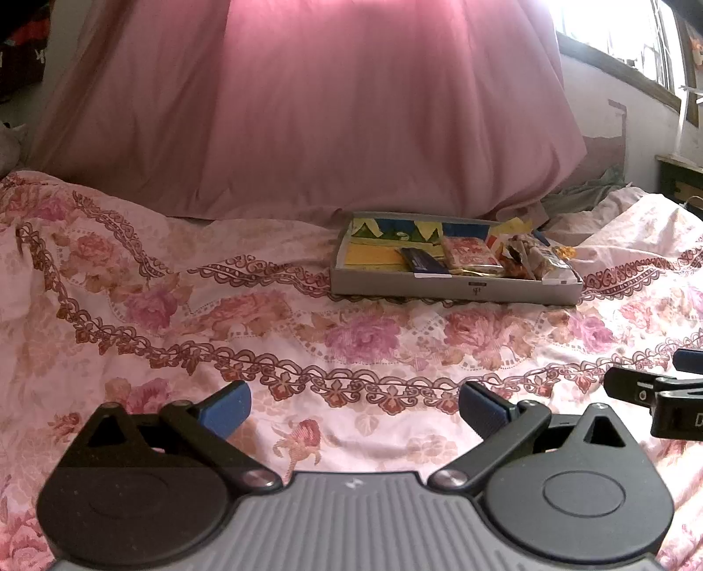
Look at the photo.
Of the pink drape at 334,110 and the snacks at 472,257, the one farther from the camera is the pink drape.
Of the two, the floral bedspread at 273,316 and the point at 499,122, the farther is the point at 499,122.
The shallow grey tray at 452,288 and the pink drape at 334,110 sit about 50.8 cm from each other.
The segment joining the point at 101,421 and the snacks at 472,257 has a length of 42.5 cm.
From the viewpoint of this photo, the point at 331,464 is 20.2 cm away.
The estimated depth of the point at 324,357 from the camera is 31.4 cm.
